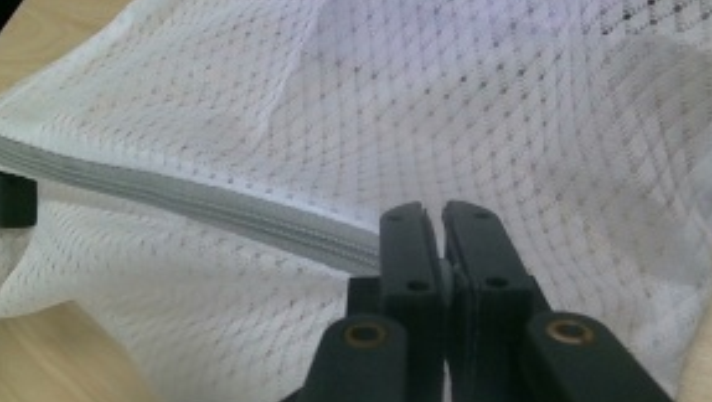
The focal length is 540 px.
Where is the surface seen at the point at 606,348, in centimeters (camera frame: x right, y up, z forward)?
(3.1, -1.8, 6.4)

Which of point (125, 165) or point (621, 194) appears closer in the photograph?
point (621, 194)

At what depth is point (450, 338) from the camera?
0.083 m

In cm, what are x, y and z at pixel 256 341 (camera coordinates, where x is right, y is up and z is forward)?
(-3.0, -4.3, 16.3)

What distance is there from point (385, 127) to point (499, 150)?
40 mm

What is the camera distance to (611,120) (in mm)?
150

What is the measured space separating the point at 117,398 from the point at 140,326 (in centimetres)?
6.2

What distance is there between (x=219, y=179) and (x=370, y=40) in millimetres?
77

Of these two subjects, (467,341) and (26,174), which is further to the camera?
(26,174)

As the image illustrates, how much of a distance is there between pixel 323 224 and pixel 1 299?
0.484ft

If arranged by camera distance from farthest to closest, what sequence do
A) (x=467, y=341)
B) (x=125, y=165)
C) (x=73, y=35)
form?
(x=73, y=35)
(x=125, y=165)
(x=467, y=341)

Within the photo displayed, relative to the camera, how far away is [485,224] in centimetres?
9.4

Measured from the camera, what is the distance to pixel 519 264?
0.080 meters

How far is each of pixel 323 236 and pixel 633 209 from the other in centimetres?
8.0

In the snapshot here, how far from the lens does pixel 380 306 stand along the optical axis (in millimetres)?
77

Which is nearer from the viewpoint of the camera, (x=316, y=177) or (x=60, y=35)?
(x=316, y=177)

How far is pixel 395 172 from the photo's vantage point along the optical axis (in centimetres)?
17.7

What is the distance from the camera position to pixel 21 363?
268mm

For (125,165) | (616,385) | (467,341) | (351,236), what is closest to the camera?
(616,385)

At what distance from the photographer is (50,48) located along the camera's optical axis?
0.401m

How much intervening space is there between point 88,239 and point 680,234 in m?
0.183

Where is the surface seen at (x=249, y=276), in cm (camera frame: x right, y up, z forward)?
(-3.2, -2.3, 16.5)

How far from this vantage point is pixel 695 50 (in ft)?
0.445
